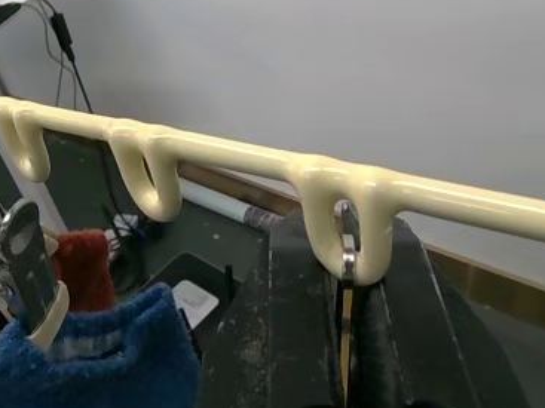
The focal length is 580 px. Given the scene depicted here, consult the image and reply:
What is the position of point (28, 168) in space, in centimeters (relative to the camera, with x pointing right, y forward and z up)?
(-5.0, 11.9, 0.7)

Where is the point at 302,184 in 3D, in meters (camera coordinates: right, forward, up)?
(0.004, 0.077, 0.003)

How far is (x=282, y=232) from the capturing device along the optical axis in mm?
84

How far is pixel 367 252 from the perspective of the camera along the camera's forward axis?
0.243 ft

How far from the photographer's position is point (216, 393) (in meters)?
0.063

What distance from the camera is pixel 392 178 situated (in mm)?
72

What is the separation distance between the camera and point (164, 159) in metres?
0.093

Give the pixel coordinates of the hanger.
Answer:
(475, 205)

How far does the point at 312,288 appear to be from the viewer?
0.234 feet

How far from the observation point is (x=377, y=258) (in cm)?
7.4

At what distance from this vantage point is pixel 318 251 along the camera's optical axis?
0.251 feet
